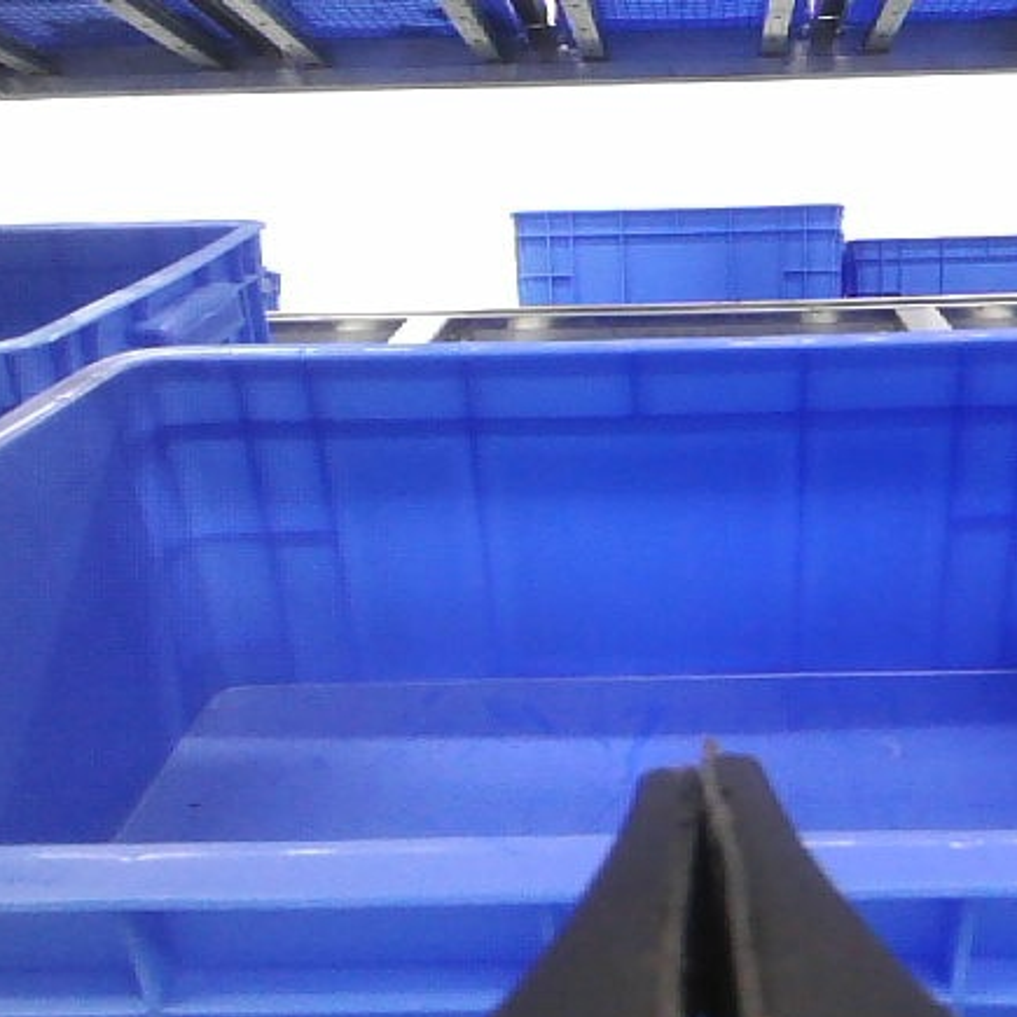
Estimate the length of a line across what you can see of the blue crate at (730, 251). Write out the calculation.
Actual span ≈ 41.8 cm
Edge pixels: (518, 259), (841, 251)
Span in pixels = sqrt((841 - 518)^2 + (259 - 251)^2) = 323 px
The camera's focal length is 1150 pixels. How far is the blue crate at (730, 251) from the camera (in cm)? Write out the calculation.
Distance from the camera = focal length * actual span / span in pixels = 1150 * 41.8 / 323 = 148.8 cm
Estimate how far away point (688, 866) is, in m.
0.09
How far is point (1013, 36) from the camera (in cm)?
207.6
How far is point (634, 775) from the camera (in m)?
0.47
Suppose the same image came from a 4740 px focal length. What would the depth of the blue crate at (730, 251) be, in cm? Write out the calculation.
Distance from the camera = focal length * actual span / span in pixels = 4740 * 41.8 / 323 = 613.4 cm
